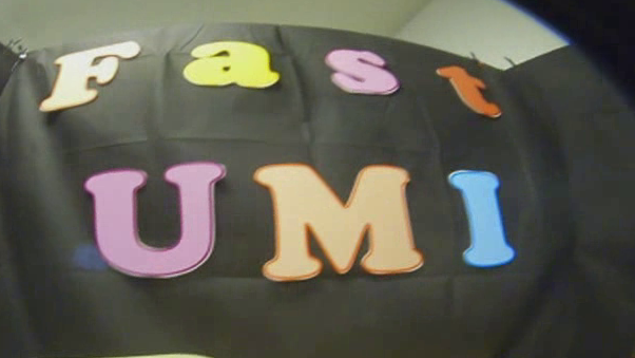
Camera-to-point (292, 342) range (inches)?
23.8
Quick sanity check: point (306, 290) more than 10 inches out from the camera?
yes
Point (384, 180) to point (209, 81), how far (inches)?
18.4
